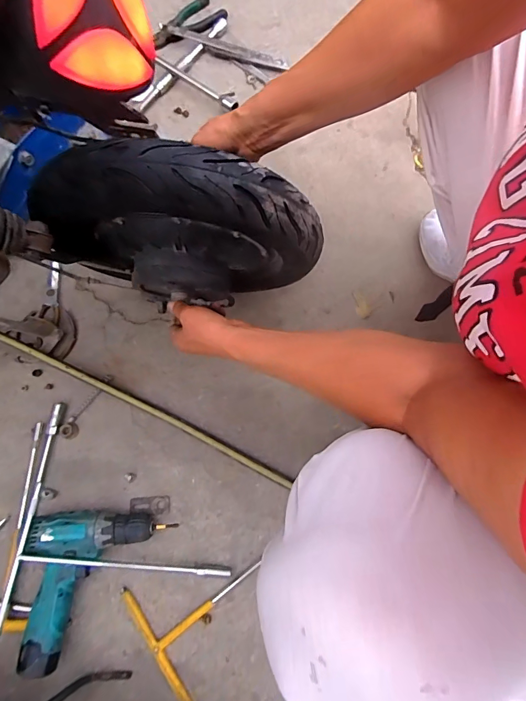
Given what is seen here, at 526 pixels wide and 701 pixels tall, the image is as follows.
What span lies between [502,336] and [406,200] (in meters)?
0.645

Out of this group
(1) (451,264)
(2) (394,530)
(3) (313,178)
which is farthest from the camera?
(3) (313,178)

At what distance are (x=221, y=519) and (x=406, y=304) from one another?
1.537 ft

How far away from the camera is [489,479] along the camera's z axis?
0.618 feet

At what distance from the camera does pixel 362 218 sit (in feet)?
2.427

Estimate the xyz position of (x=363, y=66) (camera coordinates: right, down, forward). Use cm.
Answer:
(9.2, -26.0, 35.6)

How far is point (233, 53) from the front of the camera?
83.6cm

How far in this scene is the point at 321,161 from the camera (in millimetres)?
759

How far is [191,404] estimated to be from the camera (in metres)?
0.647

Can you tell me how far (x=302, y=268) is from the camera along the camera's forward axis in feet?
1.759

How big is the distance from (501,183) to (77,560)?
65.0 cm

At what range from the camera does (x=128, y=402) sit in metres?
0.639

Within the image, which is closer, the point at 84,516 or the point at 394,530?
the point at 394,530

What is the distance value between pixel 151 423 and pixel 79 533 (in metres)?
0.181

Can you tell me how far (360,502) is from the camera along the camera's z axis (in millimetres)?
214

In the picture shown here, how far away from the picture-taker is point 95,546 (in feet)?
1.803

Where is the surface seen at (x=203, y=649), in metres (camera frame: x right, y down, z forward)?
(-0.083, 0.420, 0.545)

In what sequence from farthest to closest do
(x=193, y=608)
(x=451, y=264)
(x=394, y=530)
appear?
(x=451, y=264), (x=193, y=608), (x=394, y=530)

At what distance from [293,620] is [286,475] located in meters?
0.421

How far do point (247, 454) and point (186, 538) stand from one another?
15.3 centimetres

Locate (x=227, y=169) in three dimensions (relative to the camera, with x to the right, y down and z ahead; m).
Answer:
(-0.033, -0.168, 0.361)

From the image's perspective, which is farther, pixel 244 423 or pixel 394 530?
pixel 244 423
